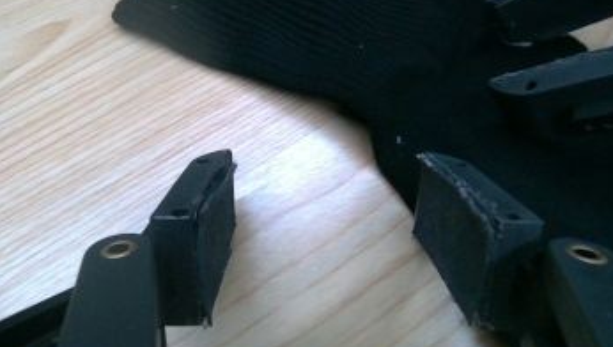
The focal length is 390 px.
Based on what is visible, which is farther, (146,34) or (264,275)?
(146,34)

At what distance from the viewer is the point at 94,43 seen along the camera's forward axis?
134 millimetres

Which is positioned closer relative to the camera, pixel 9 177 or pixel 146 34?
pixel 9 177

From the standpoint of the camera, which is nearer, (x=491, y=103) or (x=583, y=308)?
(x=583, y=308)

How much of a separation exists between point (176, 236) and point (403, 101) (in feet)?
0.243

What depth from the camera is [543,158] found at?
0.103 m

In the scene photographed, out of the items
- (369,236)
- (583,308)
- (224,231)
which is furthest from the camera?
(369,236)

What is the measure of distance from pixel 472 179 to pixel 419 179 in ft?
0.072

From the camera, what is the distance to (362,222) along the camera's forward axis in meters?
0.110

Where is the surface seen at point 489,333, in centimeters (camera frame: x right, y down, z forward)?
(4.6, 4.0, 9.9)

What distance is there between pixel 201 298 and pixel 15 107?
10.3 cm

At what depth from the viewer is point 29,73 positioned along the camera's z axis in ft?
0.416

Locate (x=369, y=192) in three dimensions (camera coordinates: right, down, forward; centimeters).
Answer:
(1.8, 0.5, 11.4)

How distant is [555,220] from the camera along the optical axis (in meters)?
0.097

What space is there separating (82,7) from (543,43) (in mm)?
167

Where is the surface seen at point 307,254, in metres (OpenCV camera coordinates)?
(0.000, 0.022, 0.105)

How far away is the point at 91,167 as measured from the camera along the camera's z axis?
11.3cm

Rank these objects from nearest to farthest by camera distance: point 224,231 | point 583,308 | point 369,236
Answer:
point 583,308, point 224,231, point 369,236

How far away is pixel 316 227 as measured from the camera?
109 mm

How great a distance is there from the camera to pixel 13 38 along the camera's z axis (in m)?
0.133

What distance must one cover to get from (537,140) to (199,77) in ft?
0.340

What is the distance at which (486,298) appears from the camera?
0.072 metres

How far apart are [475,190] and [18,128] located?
13.3 centimetres
